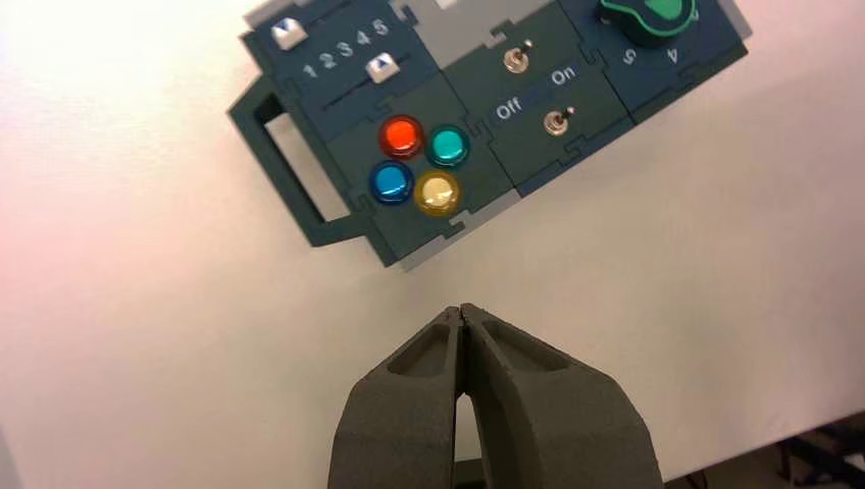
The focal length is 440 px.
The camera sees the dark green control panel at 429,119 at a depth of 31cm.
